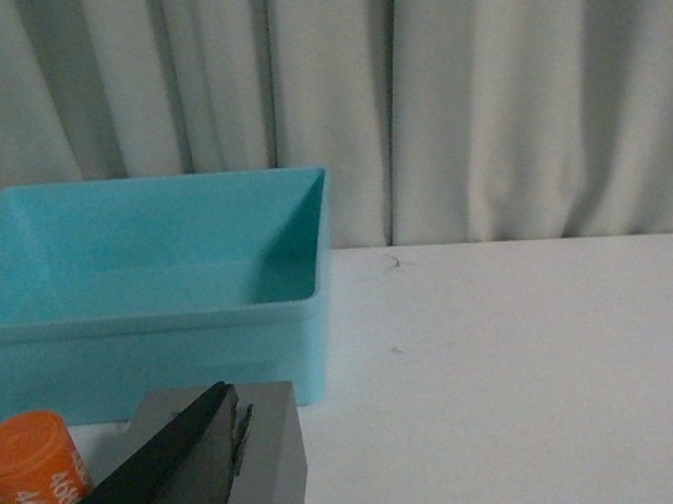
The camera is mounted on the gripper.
how far ahead of the gripper tips is the orange cylinder along its axis

The orange cylinder: 13.7 centimetres.

how much do we shift the wrist sideways to center the fingers on the orange cylinder

That's 20.8 centimetres left.

From what the wrist cam shows, up or down to be dead-on the orange cylinder?

Shift down.

